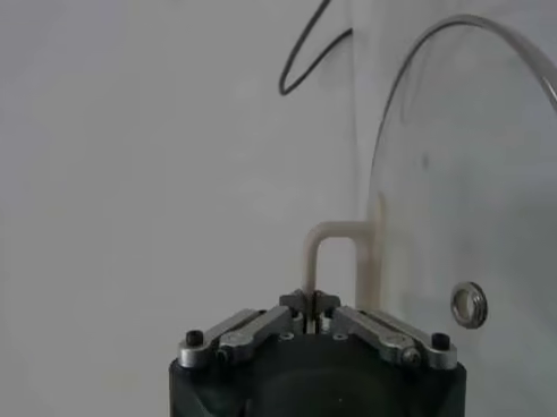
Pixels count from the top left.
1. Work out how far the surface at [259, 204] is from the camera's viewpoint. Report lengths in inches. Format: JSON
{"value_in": 22.3}
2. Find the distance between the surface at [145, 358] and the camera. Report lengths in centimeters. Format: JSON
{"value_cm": 58.0}
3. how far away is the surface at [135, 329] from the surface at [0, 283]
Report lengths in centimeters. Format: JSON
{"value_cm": 21.0}
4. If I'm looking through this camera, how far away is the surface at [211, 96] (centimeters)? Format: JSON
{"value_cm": 55.6}
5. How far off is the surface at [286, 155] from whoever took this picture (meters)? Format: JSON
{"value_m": 0.560}
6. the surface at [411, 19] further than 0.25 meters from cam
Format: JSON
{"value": true}
